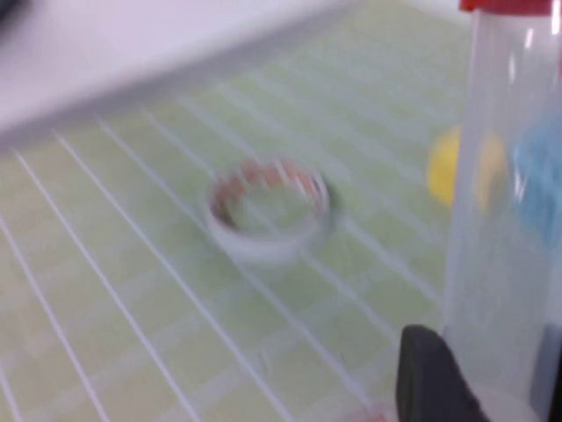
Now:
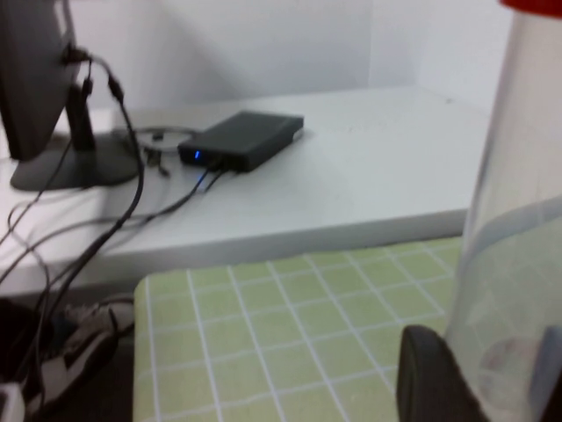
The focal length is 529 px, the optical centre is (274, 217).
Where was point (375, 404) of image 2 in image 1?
[138, 271]
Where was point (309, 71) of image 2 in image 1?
out of view
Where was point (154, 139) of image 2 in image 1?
out of view
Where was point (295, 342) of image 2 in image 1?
[58, 236]
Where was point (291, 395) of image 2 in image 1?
[56, 285]
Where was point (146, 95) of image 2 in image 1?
out of view
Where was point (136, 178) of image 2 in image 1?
out of view
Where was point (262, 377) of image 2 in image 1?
[25, 277]
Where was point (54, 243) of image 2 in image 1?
out of view
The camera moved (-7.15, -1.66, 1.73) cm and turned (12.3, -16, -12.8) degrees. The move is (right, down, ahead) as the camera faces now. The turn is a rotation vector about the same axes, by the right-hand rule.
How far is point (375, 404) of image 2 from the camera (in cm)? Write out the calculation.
Match in image 1: (138, 271)
Lens distortion: small
With the camera's turn undone = (138, 271) rotated by (-12.3, 16, 12.8) degrees = (264, 370)
Parallax in x = 264 - 375 = -111 px
Pixels from centre = 264 - 274 = -10 px
Depth = (focal length * move right - pixels from centre * move ahead) / parallax = (529 * (-7.15) - (-10) * 1.73) / (-111) = (-3782.35 - (-17.3)) / (-111) = -3765.05 / (-111) = 33.9 cm
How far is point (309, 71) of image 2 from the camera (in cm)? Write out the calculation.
Match in image 1: out of view, so can't triangulate
Depth ≈ 116.2 cm
